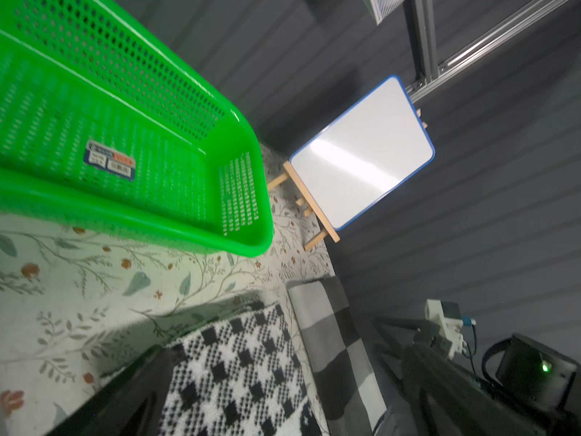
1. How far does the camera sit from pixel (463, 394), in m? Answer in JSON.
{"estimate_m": 0.067}
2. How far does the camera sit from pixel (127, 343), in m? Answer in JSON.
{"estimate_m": 0.243}
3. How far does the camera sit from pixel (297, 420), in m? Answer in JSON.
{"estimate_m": 0.323}
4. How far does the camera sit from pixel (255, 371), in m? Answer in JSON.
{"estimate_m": 0.300}
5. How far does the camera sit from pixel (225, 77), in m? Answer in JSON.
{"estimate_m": 0.525}
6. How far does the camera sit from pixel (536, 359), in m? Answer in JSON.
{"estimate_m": 0.287}
